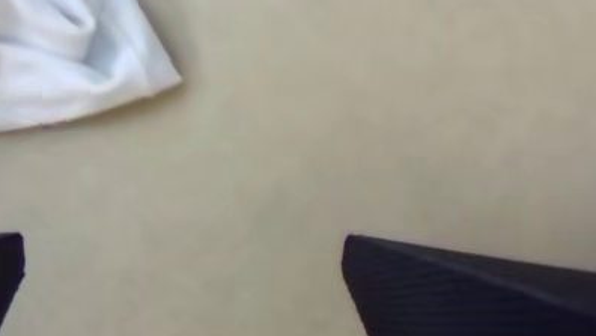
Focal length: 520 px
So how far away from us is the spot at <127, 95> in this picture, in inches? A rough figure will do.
Close to 9in.

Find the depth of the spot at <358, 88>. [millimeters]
The depth is 238mm.

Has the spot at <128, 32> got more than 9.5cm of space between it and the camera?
yes

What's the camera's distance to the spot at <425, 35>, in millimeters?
The spot at <425, 35> sits about 238mm away.

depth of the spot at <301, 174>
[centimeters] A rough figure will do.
Close to 24cm.

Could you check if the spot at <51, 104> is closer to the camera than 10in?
yes

